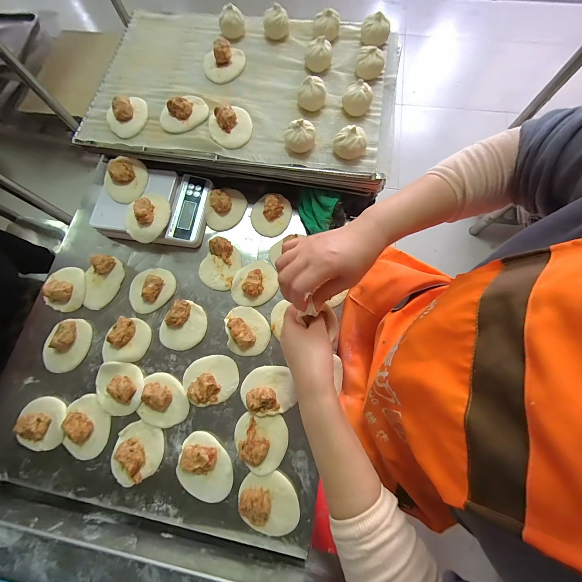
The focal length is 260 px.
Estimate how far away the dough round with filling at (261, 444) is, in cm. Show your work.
Endpoints: (261, 417), (261, 475)
Real size ~ 9.6 cm
Size in pixels = 475 - 417 = 58 px
Distance = focal length * real size / size in pixels = 260 * 9.6 / 58 = 43.0 cm
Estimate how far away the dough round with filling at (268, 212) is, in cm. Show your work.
Endpoints: (271, 193), (271, 237)
Real size ~ 9.2 cm
Size in pixels = 237 - 193 = 44 px
Distance = focal length * real size / size in pixels = 260 * 9.2 / 44 = 54.4 cm
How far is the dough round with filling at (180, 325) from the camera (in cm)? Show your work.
Endpoints: (182, 299), (182, 351)
Real size ~ 9.6 cm
Size in pixels = 351 - 299 = 52 px
Distance = focal length * real size / size in pixels = 260 * 9.6 / 52 = 48.0 cm
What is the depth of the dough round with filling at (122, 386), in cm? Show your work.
Endpoints: (119, 362), (119, 416)
Real size ~ 9.5 cm
Size in pixels = 416 - 362 = 54 px
Distance = focal length * real size / size in pixels = 260 * 9.5 / 54 = 45.7 cm
